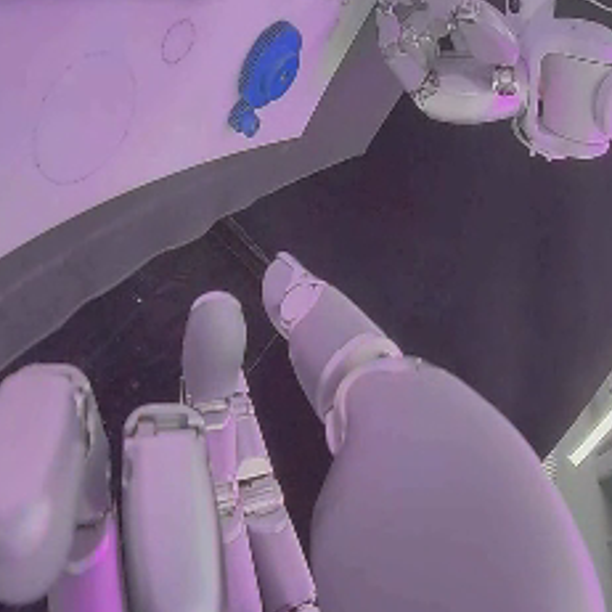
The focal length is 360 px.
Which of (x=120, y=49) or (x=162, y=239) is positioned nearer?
(x=120, y=49)

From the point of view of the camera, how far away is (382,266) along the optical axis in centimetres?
102.5

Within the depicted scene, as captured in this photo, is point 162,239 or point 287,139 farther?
point 287,139

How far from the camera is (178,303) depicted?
2.502ft

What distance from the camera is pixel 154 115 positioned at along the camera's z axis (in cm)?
21.0

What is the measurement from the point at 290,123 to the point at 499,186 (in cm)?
79.9

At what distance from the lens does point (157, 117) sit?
0.214m

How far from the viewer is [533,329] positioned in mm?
1000

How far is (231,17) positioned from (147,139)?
82 millimetres

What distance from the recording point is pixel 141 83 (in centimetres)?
18.3

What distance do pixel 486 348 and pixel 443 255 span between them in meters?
0.274

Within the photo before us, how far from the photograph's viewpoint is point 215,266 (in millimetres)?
852

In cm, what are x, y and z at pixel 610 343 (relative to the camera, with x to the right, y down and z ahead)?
(105.3, 4.5, 96.8)

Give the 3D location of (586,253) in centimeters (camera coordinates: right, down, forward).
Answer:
(88.2, -18.3, 93.6)

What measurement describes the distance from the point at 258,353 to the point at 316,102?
19.89 inches

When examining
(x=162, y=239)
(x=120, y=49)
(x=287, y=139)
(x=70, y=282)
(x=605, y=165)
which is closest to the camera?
(x=120, y=49)

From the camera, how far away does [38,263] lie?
194mm
